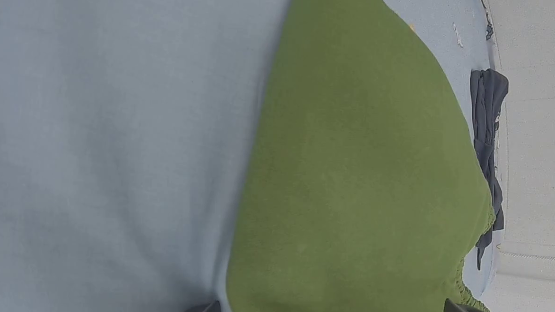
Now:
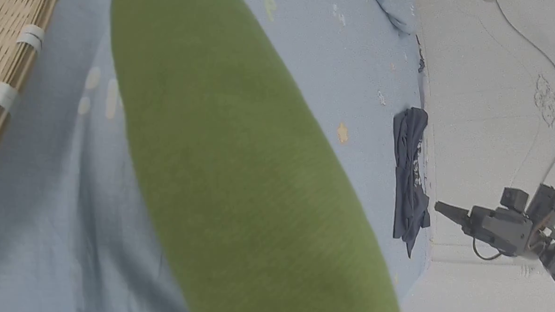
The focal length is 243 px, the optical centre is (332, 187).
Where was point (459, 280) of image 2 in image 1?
[529, 299]
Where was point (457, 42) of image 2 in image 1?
[529, 8]
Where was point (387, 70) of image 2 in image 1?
[459, 9]
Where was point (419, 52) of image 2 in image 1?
[485, 16]
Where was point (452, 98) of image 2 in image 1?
[528, 71]
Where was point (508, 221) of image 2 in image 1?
moved
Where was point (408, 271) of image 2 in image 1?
[475, 287]
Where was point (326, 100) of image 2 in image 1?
out of view
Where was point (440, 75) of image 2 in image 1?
[512, 45]
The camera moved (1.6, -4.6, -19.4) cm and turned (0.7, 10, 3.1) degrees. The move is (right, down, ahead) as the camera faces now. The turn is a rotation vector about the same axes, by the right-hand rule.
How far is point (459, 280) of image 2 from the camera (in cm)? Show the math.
Match in image 1: (529, 299)
Lens distortion: too large to triangulate
Estimated depth ≈ 92.7 cm
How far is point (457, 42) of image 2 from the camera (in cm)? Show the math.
Match in image 1: (529, 8)
Lens distortion: too large to triangulate
Estimated depth ≈ 98.1 cm
